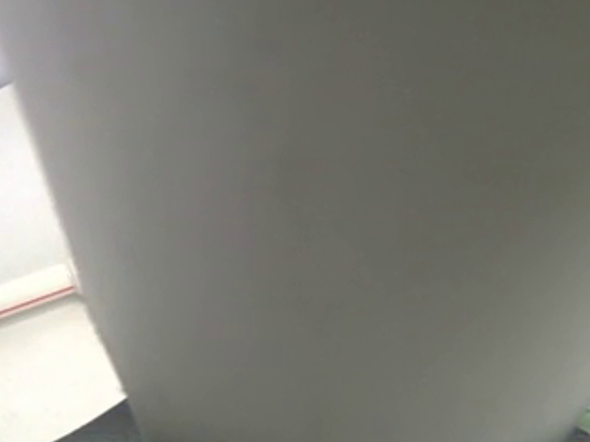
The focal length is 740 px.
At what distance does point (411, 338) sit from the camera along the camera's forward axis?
0.05m

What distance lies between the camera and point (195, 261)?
0.05m

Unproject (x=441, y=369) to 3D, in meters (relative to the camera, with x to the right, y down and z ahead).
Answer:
(0.011, 0.011, 0.054)

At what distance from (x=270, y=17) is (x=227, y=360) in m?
0.03

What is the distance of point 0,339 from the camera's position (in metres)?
0.56

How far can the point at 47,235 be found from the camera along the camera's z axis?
2.037 ft

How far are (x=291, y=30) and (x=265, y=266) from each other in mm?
16

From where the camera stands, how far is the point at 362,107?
0.140ft

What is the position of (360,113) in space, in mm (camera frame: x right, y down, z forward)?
(4, -6, 43)

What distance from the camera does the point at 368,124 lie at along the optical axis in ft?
0.14

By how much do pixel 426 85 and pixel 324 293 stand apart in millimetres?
16

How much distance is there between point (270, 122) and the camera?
4.4 centimetres

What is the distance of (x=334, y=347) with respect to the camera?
0.172 ft

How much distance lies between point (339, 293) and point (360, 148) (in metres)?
0.01

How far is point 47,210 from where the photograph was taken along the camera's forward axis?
0.64 metres

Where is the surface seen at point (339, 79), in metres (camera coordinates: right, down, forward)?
(0.003, -0.008, 0.042)
